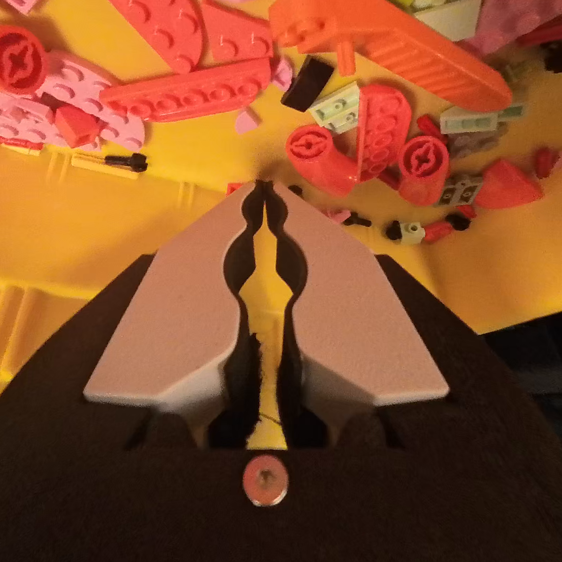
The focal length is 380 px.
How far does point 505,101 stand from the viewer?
0.101 metres

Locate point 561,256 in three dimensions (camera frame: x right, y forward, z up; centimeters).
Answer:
(10.8, 15.0, 1.2)

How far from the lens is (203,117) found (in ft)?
0.379

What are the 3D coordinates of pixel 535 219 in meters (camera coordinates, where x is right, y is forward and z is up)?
(0.104, 0.157, 0.028)

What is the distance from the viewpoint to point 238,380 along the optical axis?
0.247ft

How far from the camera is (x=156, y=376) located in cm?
7.0

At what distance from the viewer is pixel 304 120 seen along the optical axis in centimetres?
11.9

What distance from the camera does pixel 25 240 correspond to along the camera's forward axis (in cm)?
11.9

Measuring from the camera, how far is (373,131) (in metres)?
0.116

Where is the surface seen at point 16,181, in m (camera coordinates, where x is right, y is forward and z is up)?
(-0.091, 0.122, 0.035)

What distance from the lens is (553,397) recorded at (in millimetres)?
1346

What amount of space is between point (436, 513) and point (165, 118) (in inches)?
4.38

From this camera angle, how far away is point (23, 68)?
8.3 cm
